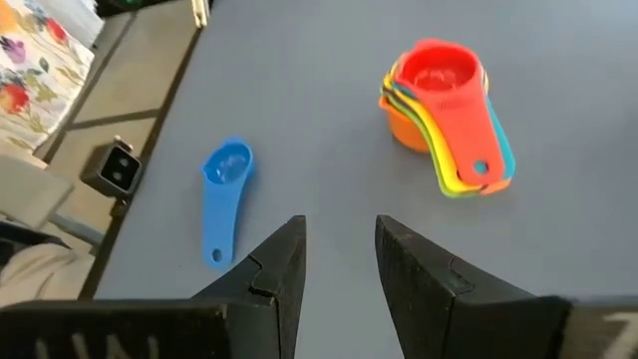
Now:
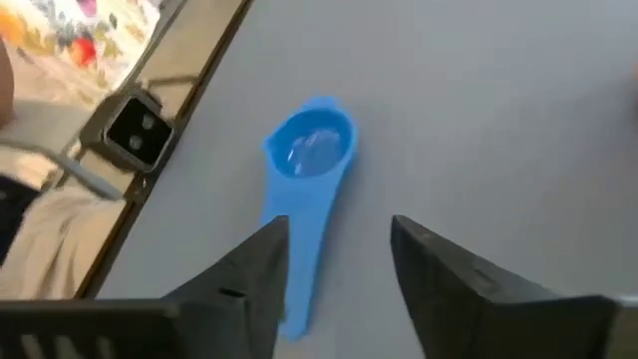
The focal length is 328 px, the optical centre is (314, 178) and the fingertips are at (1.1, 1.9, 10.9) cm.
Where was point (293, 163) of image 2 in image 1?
[220, 176]
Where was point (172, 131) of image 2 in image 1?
[140, 165]
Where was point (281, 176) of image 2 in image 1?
[213, 184]
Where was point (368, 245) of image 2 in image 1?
[264, 218]
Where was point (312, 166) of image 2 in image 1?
[230, 176]
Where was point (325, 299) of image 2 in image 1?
[242, 247]
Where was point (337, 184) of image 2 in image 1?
[242, 185]
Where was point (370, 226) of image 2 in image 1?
[264, 208]
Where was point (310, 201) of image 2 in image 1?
[229, 196]
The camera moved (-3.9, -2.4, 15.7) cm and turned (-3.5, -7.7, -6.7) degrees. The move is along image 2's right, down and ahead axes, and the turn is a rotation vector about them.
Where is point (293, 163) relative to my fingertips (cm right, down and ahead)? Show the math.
Same point in image 1: (220, 176)
Lens distortion: small
With the camera's turn undone = (220, 176) rotated by (3.5, 7.7, 6.7) degrees = (268, 148)
Shift in x = 268 - 293 = -25 px
Pixels from centre = 268 - 314 = -46 px
Depth = (focal length × move right - pixels from centre × move ahead) / shift = (328 × (-3.9) - (-46) × 15.7) / (-25) = (-1279.2 - (-722.2)) / (-25) = -557 / (-25) = 22.3 cm
Right of the camera = (x - centre x) × depth / focal length = (293 - 314) × 22.3 / 328 = -1.4 cm
Down from the camera = (y - centre y) × depth / focal length = (163 - 178) × 22.3 / 328 = -1.0 cm
Offset = (right, down, depth) - fingertips = (-1.4, -1.0, 22.3) - (1.1, 1.9, 10.9) = (-2.5, -2.9, 11.4) cm
If I closed now, would that point be between the fingertips? no
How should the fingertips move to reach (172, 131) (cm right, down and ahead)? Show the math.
Same point in image 1: (140, 165)
Lens distortion: small, but the point shifts too little to triangulate reliably
Estimated depth ≈ 28.2 cm
Right of the camera = (x - centre x) × depth / focal length = (172 - 314) × 28.2 / 328 = -12.2 cm
Down from the camera = (y - centre y) × depth / focal length = (131 - 178) × 28.2 / 328 = -4.0 cm
Offset = (right, down, depth) - fingertips = (-12.2, -4.0, 28.2) - (1.1, 1.9, 10.9) = (-13.3, -5.9, 17.3) cm
If I closed now, would that point be between the fingertips? no
